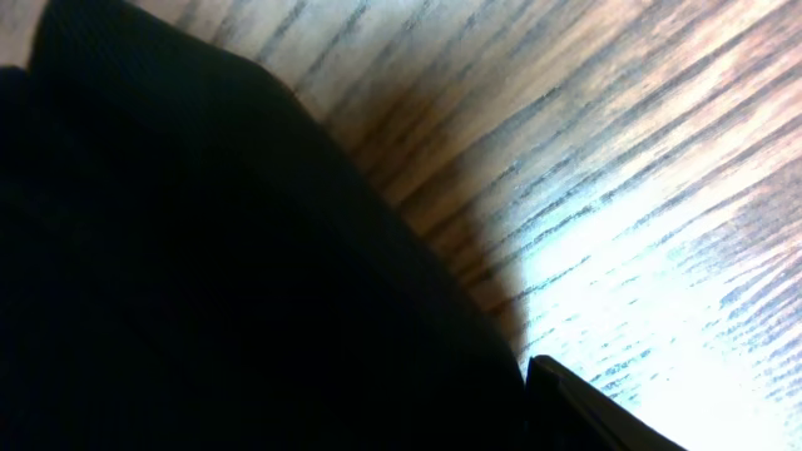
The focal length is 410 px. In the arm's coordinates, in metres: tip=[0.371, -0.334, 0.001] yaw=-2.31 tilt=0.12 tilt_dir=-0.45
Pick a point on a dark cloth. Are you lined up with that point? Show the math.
Dark cloth: pixel (291, 300)
Spot straight below the gripper: (397, 370)
Offset right in the picture: about -0.022 m
Offset up in the picture: about 0.022 m
Picture right, in the arm's axes = (cos(yaw), sin(yaw)) = (cos(-2.31), sin(-2.31)) = (-0.674, -0.739)
Picture up, in the arm's axes = (-sin(yaw), cos(yaw)) = (0.739, -0.674)
Move = offset right * picture right + offset up * picture up = -0.022 * (-0.674, -0.739) + 0.022 * (0.739, -0.674) = (0.031, 0.001) m
New position = tip + move = (0.371, -0.334) + (0.031, 0.001) = (0.402, -0.333) m
Length of the move = sqrt(0.031^2 + 0.001^2) = 0.031 m
Lined up (within 0.02 m)? 0.031 >= 0.02, so no
